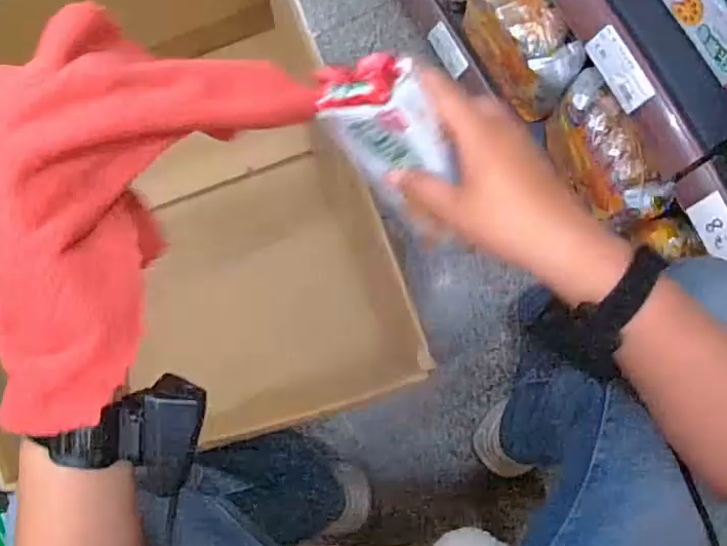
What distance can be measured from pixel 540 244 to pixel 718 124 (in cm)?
27.8

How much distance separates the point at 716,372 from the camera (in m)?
0.301

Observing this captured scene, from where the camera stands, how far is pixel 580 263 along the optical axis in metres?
0.347

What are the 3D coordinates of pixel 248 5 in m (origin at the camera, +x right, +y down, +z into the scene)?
(-0.141, -0.318, 0.701)

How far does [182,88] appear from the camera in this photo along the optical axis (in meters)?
0.369

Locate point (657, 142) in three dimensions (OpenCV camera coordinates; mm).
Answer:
(281, -113, 546)

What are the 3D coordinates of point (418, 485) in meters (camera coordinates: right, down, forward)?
(0.073, 0.298, 0.837)

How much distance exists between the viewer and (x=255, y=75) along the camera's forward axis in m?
0.435

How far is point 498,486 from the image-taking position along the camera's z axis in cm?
82.9

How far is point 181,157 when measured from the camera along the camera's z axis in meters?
0.895

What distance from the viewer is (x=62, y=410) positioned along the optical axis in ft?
0.955

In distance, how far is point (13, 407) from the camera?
303 millimetres

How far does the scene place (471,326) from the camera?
2.861 ft
